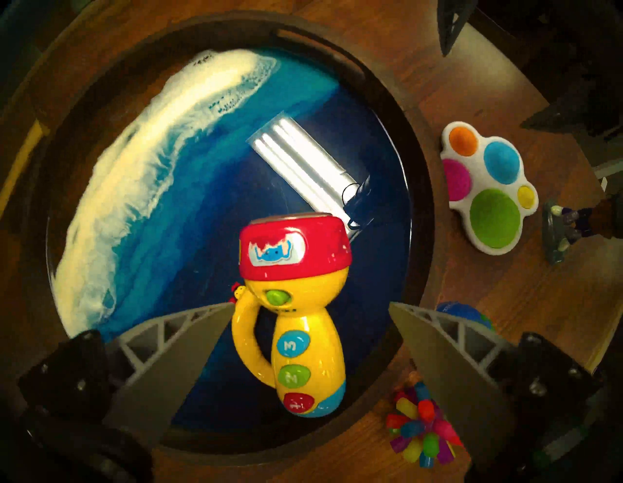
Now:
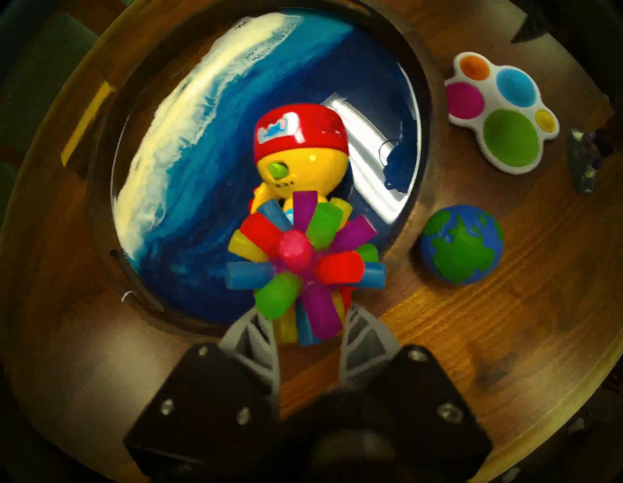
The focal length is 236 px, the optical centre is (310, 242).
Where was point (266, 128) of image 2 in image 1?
[261, 248]
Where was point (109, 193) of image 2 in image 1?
[45, 268]
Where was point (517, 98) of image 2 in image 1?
[502, 175]
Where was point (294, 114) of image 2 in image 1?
[300, 237]
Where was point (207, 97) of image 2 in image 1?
[161, 156]
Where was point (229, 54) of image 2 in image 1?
[187, 99]
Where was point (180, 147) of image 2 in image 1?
[128, 219]
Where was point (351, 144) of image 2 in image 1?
hidden
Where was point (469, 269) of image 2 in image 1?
hidden
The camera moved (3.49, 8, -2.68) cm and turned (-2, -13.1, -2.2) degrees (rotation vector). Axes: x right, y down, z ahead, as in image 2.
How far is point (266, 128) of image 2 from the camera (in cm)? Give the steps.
Same point in image 1: (261, 248)
Lens distortion: small
With the camera's turn undone = (261, 248) rotated by (2, 13.1, 2.2) degrees = (316, 239)
Parallax in y = 239 - 128 = 111 px
Pixels from centre = 239 - 242 = -3 px
Depth = (focal length × move down - pixels from centre × move ahead) / parallax = (236 × 8 - (-3) × (-2.68)) / 111 = (1888 - 8.04) / 111 = 1879.96 / 111 = 16.9 cm
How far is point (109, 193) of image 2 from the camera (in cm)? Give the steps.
Same point in image 1: (45, 268)
Lens distortion: too large to triangulate
Depth by eye ≈ 29.3 cm
